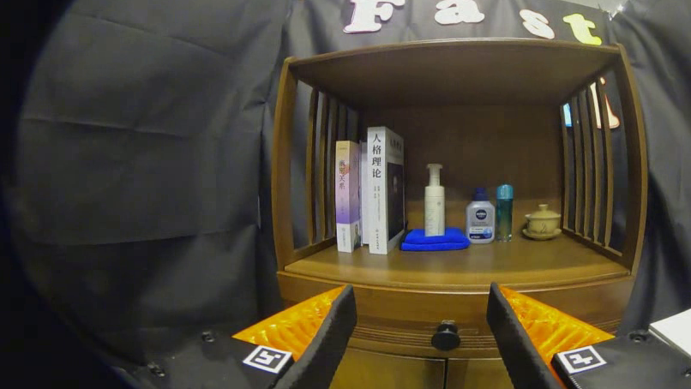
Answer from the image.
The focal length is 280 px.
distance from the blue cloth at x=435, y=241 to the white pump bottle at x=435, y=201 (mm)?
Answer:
104
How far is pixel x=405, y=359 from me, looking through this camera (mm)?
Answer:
365
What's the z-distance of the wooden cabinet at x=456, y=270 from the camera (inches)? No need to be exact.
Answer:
16
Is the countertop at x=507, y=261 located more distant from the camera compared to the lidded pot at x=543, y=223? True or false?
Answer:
False.
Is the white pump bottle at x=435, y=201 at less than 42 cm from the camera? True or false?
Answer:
False.
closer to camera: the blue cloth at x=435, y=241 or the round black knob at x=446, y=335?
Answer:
round black knob
